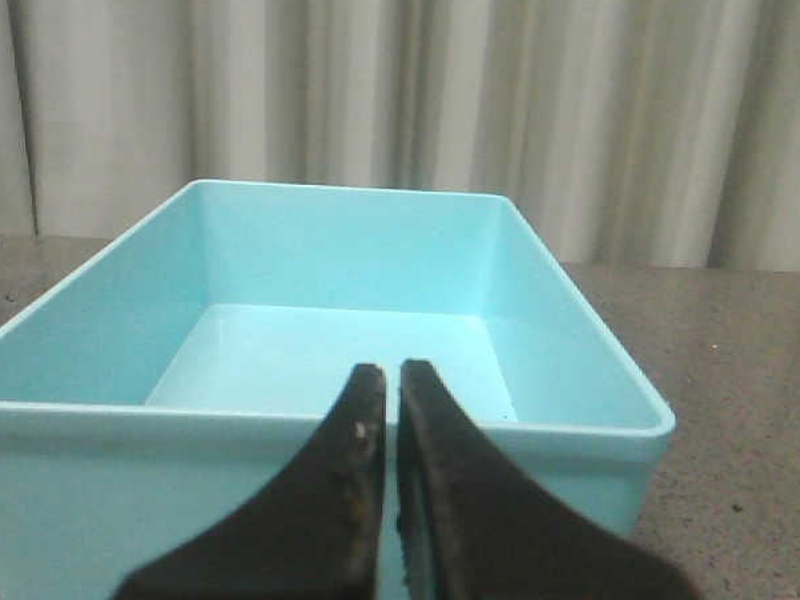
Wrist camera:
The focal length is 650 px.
Query: The light turquoise-blue box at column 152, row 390 sideways from the fingers: how far? [centimeters]
Result: left 13.8 cm
Query: Along the gripper's forward direction, how far do the fingertips have left to the light turquoise-blue box? [centimeters]
Result: 24.5 cm
